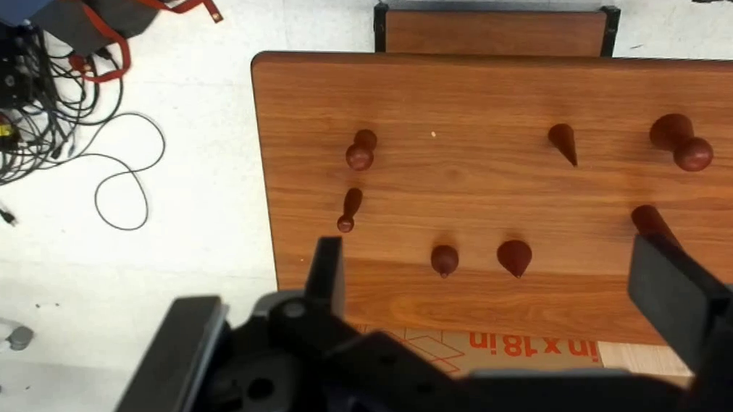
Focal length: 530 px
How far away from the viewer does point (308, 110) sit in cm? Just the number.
56.8
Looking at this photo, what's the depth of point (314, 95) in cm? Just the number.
55.8
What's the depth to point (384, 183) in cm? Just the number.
60.0
